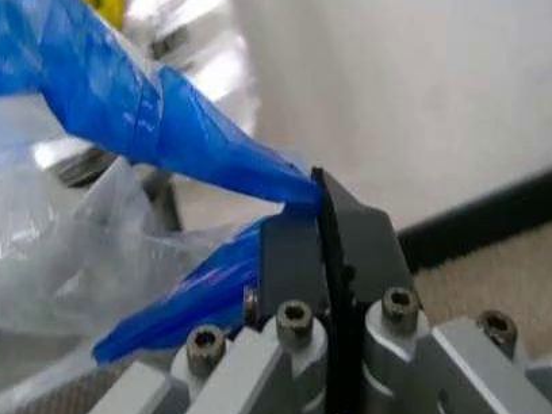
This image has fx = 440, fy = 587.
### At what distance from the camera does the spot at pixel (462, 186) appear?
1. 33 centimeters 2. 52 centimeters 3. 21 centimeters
2

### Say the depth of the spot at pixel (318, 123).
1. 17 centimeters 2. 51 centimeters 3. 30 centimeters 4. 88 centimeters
2

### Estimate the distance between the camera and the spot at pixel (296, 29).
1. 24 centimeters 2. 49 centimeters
2

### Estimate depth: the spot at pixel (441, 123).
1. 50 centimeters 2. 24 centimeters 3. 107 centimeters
1

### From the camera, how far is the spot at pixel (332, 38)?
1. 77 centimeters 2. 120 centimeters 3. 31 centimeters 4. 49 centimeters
4

